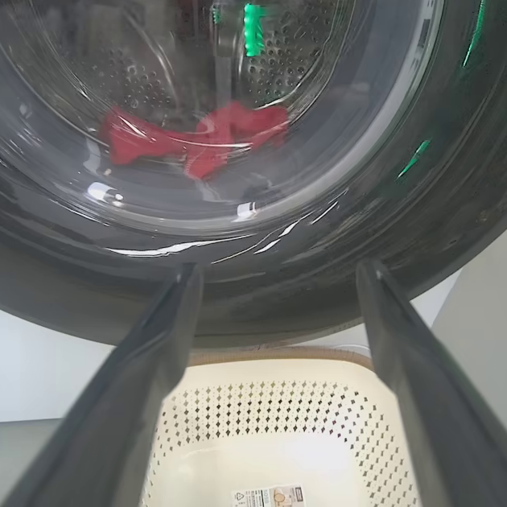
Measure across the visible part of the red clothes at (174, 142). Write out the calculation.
Actual size ≈ 14.3 cm
Edge pixels: (110, 146), (276, 137)
Apparent size = √((276 - 110)² + (146 - 137)²) = 166 px
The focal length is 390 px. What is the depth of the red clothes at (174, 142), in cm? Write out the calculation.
Depth = focal length · actual size / apparent size = 390 · 14.3 / 166 = 33.6 cm
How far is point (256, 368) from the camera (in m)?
0.422
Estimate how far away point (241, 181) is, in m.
0.344
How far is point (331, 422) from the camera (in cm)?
46.6
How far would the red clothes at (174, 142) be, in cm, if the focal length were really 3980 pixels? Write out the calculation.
Depth = focal length · actual size / apparent size = 3980 · 14.3 / 166 = 342.9 cm
